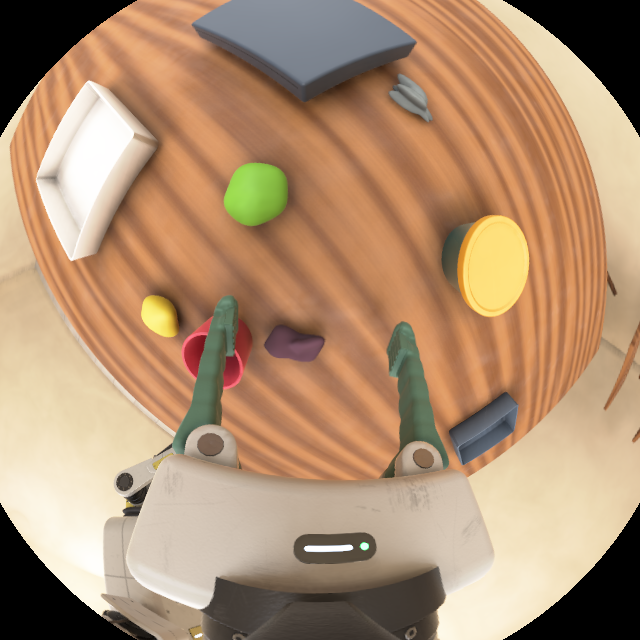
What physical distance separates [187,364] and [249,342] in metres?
0.064

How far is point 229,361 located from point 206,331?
68 mm

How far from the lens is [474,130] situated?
0.438ft

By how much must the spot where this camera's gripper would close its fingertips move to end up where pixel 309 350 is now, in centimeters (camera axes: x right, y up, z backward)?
(-0.7, -2.3, -2.7)

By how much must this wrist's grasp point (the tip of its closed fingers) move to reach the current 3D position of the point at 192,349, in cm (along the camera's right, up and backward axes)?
(-11.9, -2.3, -1.0)

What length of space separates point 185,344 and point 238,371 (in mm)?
57

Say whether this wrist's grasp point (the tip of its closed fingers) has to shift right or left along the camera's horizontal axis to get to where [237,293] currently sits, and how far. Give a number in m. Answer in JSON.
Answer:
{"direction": "left", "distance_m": 0.076}

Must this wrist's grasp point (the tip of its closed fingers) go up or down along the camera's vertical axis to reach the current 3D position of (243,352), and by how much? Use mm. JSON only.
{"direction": "down", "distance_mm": 23}

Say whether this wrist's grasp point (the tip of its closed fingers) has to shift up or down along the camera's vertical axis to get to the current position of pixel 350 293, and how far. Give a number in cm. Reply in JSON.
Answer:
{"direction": "up", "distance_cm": 3.0}

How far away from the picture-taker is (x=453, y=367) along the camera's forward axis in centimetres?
24.9

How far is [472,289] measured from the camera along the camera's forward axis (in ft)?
0.505

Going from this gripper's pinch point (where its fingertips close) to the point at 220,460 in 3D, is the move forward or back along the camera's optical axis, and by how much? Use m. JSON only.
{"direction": "back", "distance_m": 0.122}

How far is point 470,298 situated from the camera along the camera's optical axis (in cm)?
15.5

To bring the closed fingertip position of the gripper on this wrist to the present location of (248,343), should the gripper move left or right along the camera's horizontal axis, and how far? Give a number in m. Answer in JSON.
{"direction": "left", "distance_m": 0.064}

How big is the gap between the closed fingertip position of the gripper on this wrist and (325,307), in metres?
0.039

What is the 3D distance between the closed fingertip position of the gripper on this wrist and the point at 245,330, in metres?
0.073

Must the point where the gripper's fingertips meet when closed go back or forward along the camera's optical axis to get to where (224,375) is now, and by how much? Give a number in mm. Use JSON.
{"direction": "forward", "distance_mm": 25}

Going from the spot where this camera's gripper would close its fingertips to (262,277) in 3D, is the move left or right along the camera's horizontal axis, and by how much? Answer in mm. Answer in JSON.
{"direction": "left", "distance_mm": 50}

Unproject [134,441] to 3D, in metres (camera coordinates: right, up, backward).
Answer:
(-1.499, -0.982, -1.155)

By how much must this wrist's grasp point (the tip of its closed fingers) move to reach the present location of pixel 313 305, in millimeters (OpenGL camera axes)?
(-3, 18, -33)
